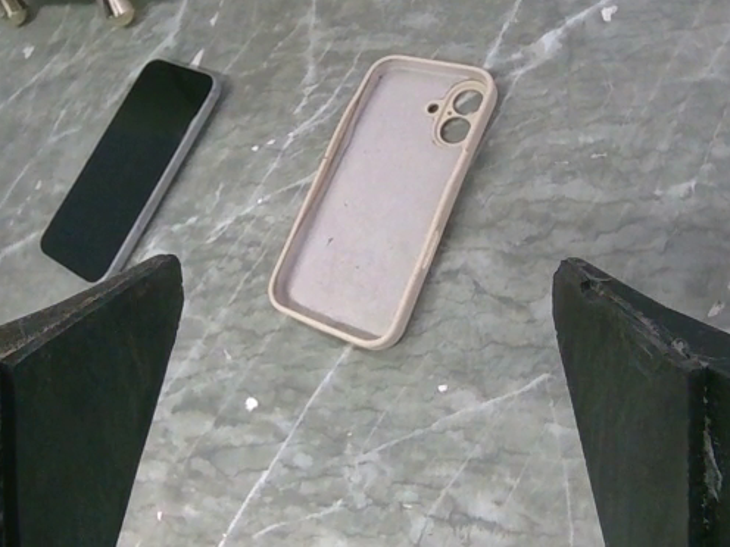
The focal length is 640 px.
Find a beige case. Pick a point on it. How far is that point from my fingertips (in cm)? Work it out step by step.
Where the fingertips would meet: pixel (366, 271), depth ≈ 14.9 cm
Beige case: pixel (359, 249), depth ≈ 32.1 cm
Ahead = object depth - fingertip depth = 32.1 - 14.9 = 17.2 cm
Right of the fingertips ≈ -1.0 cm
Down from the fingertips ≈ 1.0 cm
Total distance = √(ahead² + right² + down²) = √(17.2² + (-1.0)² + 1.0²) = 17.3 cm
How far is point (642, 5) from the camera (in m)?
0.32
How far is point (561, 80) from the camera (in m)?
0.32
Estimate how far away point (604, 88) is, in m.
0.31
